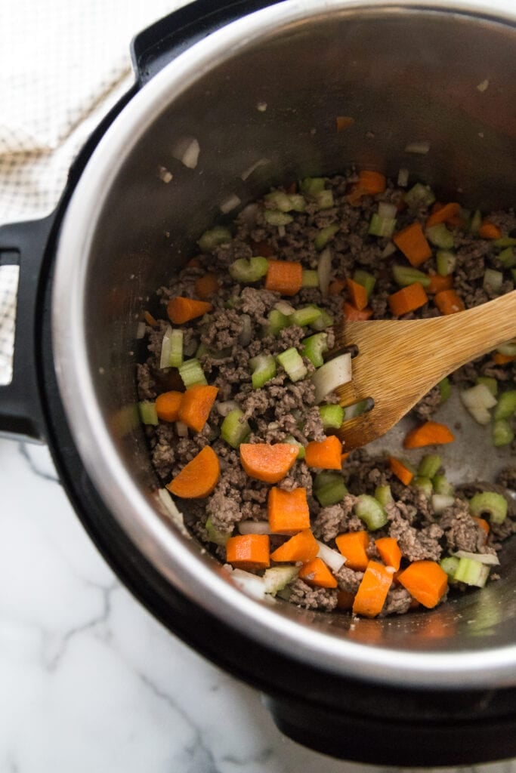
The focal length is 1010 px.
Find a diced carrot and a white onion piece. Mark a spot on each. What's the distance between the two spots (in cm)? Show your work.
Diced carrot: pixel (267, 460), depth: about 38.6 cm
White onion piece: pixel (332, 376), depth: about 40.9 cm
Gap in the image plane: about 4.2 cm
Depth gap = 40.9 - 38.6 = 2.3 cm
Distance = sqrt(gap in the image plane^2 + depth gap^2) = sqrt(4.2^2 + 2.3^2) = 4.8 cm
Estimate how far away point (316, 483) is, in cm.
41.0
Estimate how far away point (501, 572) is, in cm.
40.8
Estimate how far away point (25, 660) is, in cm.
40.3
